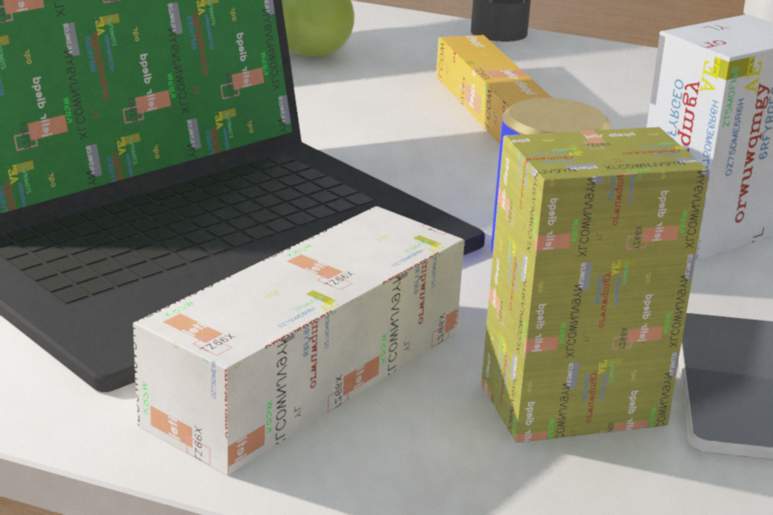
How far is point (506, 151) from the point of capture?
0.77 m

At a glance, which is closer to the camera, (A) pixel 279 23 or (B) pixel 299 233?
(B) pixel 299 233

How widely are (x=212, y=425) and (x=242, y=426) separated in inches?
0.64

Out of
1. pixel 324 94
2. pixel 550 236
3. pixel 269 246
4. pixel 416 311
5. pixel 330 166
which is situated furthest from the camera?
pixel 324 94

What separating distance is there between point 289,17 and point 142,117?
324mm

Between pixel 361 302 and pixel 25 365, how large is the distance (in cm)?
21.1

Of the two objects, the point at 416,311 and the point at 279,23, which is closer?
the point at 416,311

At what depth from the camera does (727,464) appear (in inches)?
30.97

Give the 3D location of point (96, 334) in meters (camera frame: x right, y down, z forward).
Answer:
(-0.177, 0.047, 0.858)

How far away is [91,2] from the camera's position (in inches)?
39.68

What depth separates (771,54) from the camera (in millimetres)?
968

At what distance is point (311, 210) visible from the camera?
1.03m

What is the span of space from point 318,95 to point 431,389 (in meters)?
0.50

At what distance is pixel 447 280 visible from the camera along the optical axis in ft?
2.86

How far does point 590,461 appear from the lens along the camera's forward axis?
783 mm

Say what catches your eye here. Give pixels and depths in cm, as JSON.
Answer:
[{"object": "box", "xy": [590, 280], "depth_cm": 75.7}]

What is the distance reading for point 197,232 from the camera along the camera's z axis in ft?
3.24

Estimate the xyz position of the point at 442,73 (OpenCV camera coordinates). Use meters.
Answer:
(0.053, -0.173, 1.320)
